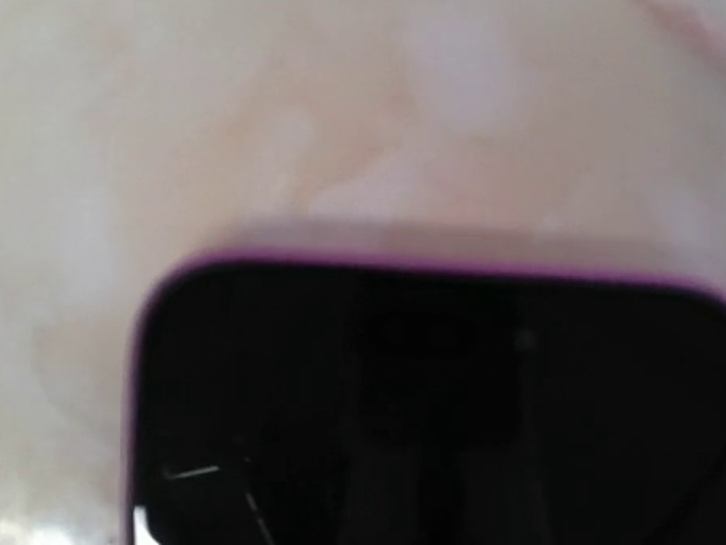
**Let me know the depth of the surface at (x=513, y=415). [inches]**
3.4 in

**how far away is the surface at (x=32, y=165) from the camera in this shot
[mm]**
98 mm

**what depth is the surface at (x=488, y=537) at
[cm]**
8.6 cm

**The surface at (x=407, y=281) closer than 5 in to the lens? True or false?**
true

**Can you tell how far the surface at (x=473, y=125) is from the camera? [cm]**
9.5 cm

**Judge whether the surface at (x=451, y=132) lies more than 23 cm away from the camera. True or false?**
false

